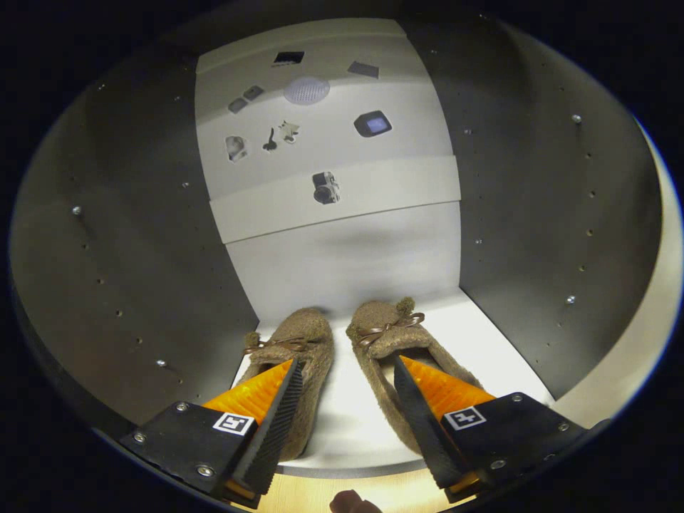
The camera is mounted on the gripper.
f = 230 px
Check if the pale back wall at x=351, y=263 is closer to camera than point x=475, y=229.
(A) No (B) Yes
A
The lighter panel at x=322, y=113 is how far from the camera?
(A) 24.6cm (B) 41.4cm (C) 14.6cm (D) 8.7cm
A
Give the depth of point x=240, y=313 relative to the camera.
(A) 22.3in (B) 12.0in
B
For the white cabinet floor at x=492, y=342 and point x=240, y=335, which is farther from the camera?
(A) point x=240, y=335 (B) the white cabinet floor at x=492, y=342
A
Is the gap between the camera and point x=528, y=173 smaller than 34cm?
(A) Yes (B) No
A
